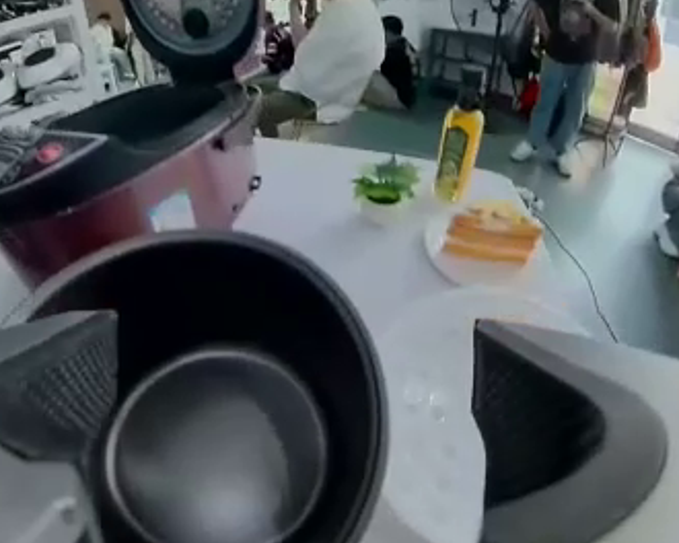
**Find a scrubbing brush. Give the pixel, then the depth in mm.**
The camera can't see the scrubbing brush from here.

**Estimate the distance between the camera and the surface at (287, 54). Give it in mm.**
About 2814 mm

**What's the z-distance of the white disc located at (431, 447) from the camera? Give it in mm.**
About 254 mm

